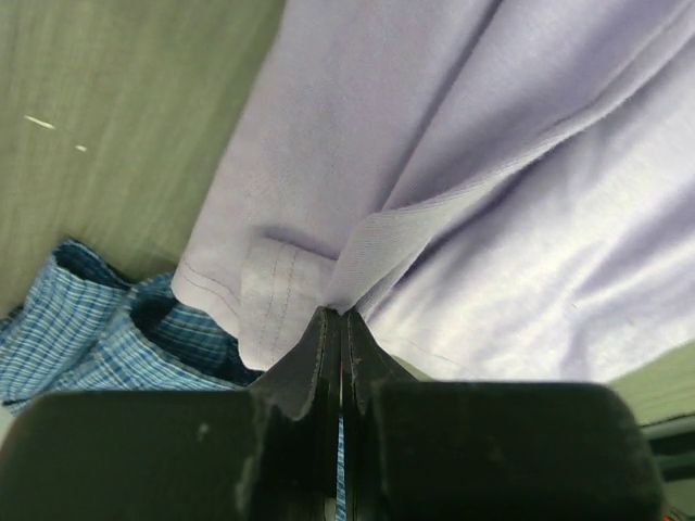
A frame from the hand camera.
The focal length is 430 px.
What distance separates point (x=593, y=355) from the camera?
189 mm
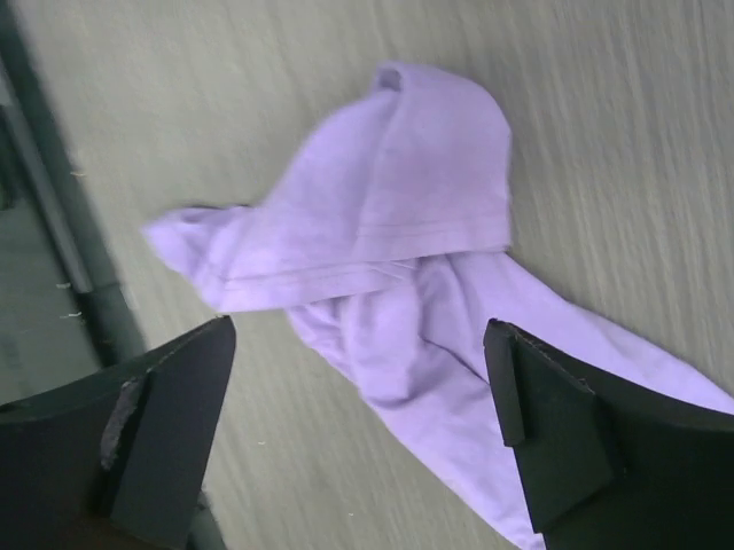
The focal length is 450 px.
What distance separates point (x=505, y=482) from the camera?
311 mm
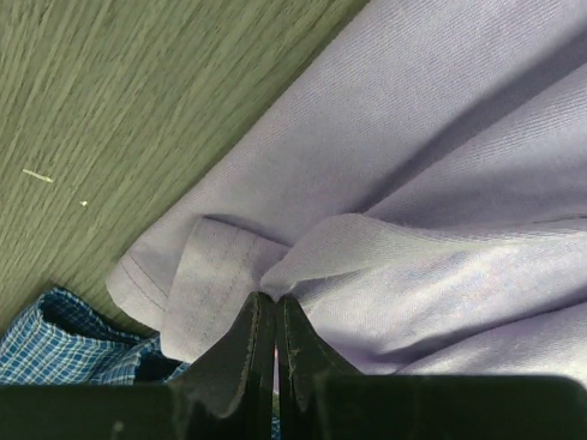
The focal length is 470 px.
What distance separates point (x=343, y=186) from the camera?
145 mm
